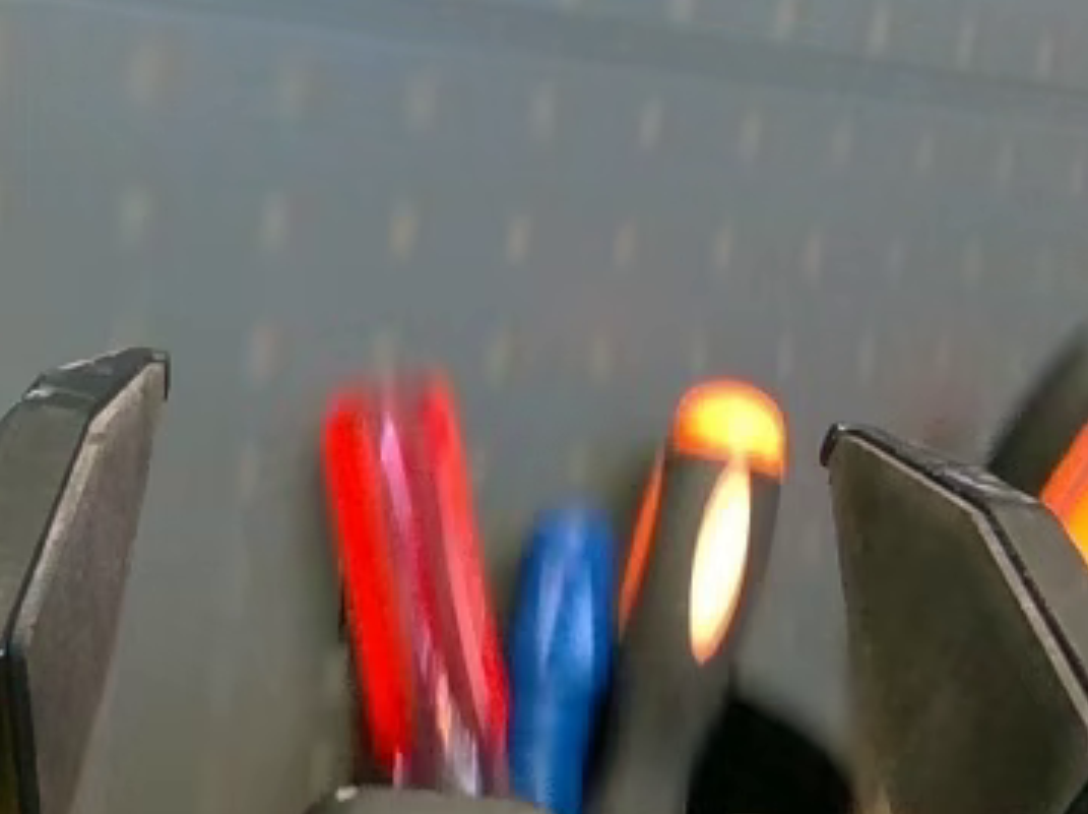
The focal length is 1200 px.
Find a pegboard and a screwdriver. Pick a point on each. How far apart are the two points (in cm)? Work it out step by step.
Pegboard: pixel (574, 19), depth ~ 22.3 cm
Screwdriver: pixel (553, 653), depth ~ 22.8 cm
Offset across the image ~ 11.9 cm
Depth offset = 22.8 - 22.3 = 0.5 cm
Distance = sqrt(offset across the image**2 + depth offset**2) = sqrt(11.9**2 + 0.5**2) = 11.9 cm
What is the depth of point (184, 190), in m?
0.208
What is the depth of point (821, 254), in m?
0.263
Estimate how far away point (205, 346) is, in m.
0.220
